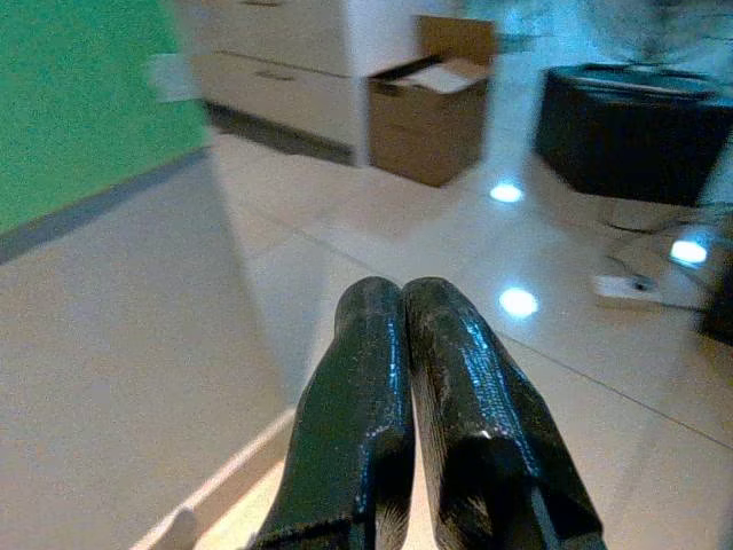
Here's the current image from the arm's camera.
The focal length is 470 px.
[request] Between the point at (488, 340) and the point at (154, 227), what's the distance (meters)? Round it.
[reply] roughly 0.51 meters
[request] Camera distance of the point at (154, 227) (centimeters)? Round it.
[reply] roughly 51 centimeters
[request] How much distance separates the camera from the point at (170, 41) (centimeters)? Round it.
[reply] roughly 44 centimeters
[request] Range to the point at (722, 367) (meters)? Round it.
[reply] roughly 0.87 meters
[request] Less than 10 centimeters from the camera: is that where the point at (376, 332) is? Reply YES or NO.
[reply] YES
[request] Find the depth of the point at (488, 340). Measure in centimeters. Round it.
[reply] roughly 7 centimeters
